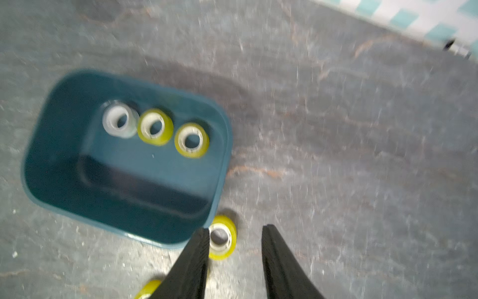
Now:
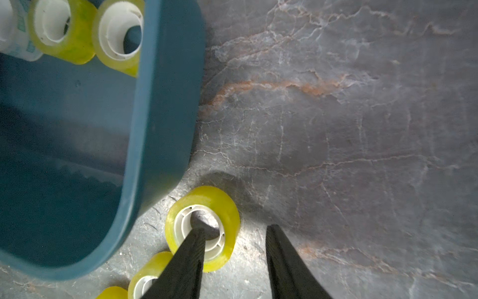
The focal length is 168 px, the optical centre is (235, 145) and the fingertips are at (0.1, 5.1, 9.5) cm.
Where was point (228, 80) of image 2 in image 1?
[235, 164]
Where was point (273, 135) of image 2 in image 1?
[254, 192]
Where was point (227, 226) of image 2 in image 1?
[232, 236]
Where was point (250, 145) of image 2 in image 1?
[244, 195]
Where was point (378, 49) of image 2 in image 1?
[296, 161]
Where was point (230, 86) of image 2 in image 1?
[236, 167]
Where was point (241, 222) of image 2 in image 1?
[237, 234]
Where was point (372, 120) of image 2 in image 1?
[294, 189]
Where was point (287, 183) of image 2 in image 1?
[260, 215]
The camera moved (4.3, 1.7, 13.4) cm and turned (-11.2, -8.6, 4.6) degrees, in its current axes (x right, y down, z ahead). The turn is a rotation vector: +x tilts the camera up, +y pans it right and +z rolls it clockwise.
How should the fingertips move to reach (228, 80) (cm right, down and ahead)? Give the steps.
Match in image 1: (235, 164)
Lens distortion: small, but non-square pixels can throw off triangulation
Depth by eye ≈ 11.6 cm
Right of the camera ≈ -0.5 cm
Down from the camera ≈ -4.2 cm
From the fingertips = (right, down, depth) - fingertips = (-0.5, -4.2, 11.6) - (0.1, 5.1, 9.5) = (-0.6, -9.3, 2.1) cm
Is that point where the fingertips would close? no
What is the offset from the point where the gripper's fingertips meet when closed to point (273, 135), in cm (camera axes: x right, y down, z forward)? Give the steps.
Match in image 1: (254, 192)
Lens distortion: small, but non-square pixels can throw off triangulation
Depth by eye ≈ 11.2 cm
Right of the camera = (x - centre x) * depth / focal length = (273 - 235) * 11.2 / 168 = 2.5 cm
Down from the camera = (y - centre y) * depth / focal length = (135 - 145) * 11.2 / 168 = -0.7 cm
From the fingertips = (right, down, depth) - fingertips = (2.5, -0.7, 11.2) - (0.1, 5.1, 9.5) = (2.4, -5.8, 1.7) cm
Is that point where the fingertips would close? no
